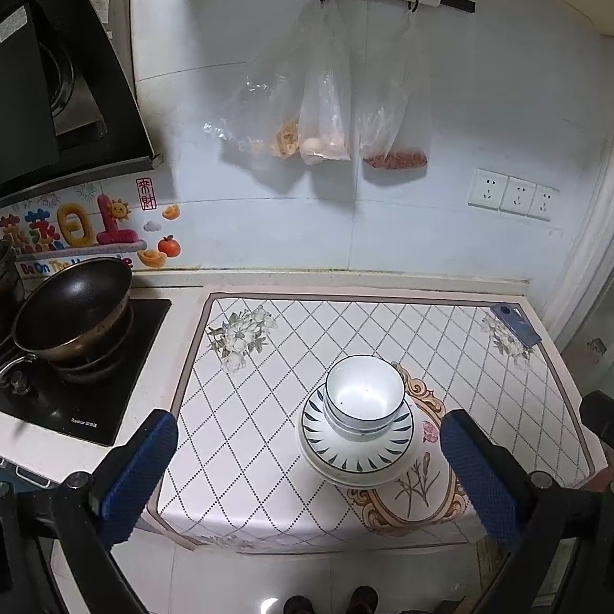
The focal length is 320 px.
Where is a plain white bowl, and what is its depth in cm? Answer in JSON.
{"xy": [364, 391], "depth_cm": 47.5}
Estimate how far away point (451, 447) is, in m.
0.099
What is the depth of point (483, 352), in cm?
62.8
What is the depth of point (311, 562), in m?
0.891
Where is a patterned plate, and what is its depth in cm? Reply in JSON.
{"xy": [361, 464], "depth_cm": 43.5}
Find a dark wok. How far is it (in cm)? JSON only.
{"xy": [64, 322], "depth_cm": 59.9}
